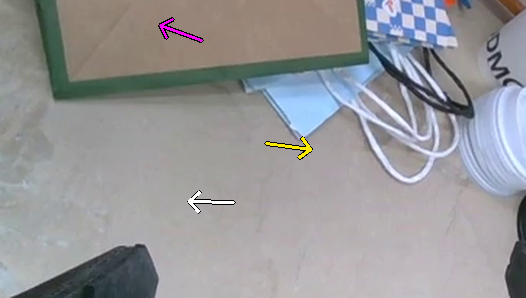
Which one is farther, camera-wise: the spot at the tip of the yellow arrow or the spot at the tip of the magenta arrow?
The spot at the tip of the yellow arrow.
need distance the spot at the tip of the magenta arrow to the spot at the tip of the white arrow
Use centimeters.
10.8 centimetres.
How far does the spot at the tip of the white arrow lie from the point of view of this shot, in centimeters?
39.8 centimetres.
